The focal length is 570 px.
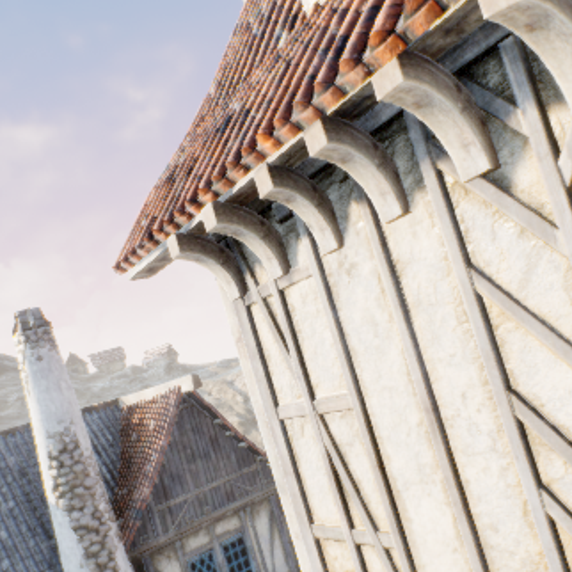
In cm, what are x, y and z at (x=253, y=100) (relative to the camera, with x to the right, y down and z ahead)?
(-24, -120, 387)

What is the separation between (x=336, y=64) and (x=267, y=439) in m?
2.86

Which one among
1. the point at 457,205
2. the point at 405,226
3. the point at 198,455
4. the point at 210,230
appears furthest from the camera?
the point at 198,455

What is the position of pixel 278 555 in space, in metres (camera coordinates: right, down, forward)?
(-0.21, 6.23, 12.60)

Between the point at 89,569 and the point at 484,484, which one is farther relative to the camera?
the point at 89,569

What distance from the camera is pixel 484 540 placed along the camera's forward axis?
302 cm

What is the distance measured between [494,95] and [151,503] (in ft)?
33.7

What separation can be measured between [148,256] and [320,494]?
237 centimetres

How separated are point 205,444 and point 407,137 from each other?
10.2 meters

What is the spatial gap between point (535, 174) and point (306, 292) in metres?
1.61

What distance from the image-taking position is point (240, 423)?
51076 mm

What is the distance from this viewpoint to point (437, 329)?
10.1ft

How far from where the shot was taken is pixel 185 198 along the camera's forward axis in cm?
398

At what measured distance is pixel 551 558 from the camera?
2709 mm

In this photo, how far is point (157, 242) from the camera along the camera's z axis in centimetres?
435

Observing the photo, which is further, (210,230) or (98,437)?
(98,437)

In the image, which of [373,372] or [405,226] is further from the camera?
[373,372]

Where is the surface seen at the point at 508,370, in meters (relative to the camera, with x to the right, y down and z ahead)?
(1.04, 0.41, 2.80)

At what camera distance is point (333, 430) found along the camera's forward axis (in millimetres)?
3811

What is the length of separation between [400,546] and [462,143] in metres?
2.34

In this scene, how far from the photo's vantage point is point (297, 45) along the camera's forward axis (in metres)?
3.76

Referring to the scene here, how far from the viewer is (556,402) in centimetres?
265

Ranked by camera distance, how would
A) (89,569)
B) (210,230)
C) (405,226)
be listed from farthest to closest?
(89,569) → (210,230) → (405,226)
